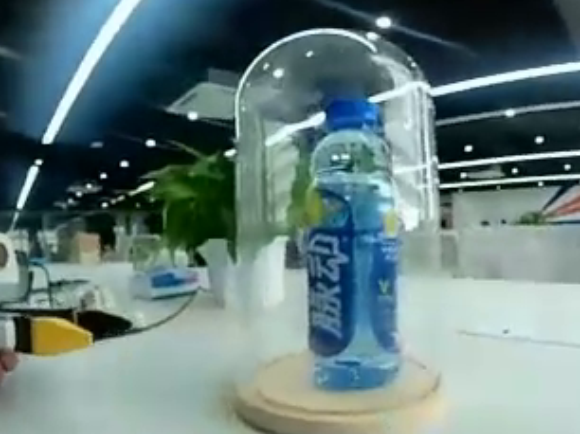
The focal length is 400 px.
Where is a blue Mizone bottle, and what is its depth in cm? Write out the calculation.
Pixel: (349, 205)
Edges: (305, 245), (396, 243)
Apparent span = √((396 - 305)² + (245 - 243)²) = 91 px
True span ≈ 6.2 cm
Depth = focal length · true span / apparent span = 400 · 6.2 / 91 = 27.3 cm
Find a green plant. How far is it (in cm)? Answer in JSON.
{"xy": [194, 192], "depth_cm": 63.0}
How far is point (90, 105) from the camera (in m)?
3.952
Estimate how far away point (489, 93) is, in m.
3.910
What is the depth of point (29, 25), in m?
2.296
